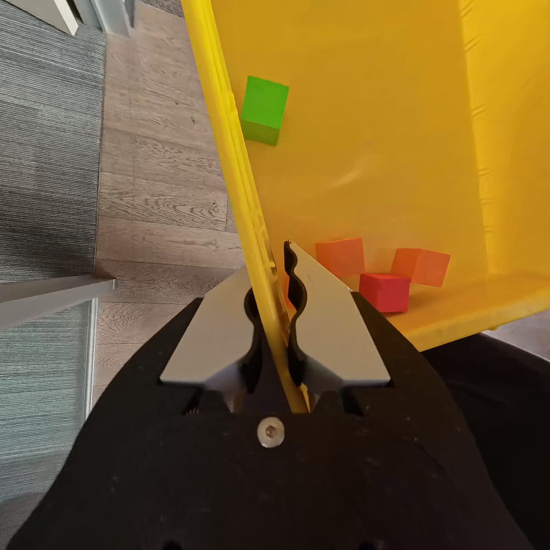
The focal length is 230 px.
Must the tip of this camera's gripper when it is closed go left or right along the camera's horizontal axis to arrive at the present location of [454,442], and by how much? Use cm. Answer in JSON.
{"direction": "right", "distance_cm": 4.1}

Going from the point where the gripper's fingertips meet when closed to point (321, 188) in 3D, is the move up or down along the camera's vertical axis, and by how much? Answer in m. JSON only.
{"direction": "up", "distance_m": 0.052}

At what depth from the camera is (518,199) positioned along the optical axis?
0.567ft

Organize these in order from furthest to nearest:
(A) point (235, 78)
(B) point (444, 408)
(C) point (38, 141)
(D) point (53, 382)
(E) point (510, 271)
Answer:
(D) point (53, 382) > (C) point (38, 141) > (E) point (510, 271) > (A) point (235, 78) > (B) point (444, 408)

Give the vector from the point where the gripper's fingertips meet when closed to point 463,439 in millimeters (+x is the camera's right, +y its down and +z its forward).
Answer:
(43, 52, -100)

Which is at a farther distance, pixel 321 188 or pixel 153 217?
pixel 153 217

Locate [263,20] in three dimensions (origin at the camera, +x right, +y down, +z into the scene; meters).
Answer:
(-0.008, -0.170, 0.154)

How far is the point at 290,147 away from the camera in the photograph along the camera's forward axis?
0.552ft

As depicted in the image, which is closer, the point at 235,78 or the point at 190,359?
the point at 190,359

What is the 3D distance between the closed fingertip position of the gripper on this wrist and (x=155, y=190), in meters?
0.997

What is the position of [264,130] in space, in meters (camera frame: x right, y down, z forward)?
(-0.007, -0.092, 0.147)

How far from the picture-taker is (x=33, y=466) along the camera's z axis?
874mm

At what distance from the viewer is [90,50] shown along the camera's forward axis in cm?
85.8

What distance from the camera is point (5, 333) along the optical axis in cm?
82.7

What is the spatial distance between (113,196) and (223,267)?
1.654 feet

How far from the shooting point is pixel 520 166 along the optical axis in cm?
16.7

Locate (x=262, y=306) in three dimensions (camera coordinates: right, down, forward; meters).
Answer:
(-0.005, 0.012, 0.090)

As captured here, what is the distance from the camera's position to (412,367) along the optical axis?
68 millimetres

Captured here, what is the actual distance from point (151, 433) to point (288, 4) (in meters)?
0.245

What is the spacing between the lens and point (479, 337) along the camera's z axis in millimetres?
280

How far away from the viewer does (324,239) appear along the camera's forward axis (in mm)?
178

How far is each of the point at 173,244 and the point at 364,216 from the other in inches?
37.41

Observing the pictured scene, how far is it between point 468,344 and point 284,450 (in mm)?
341

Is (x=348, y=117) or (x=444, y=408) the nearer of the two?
(x=444, y=408)

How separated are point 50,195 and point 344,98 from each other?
1114 mm

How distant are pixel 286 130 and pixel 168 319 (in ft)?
3.259

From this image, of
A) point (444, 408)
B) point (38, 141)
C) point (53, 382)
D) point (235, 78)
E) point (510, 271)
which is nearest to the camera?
point (444, 408)
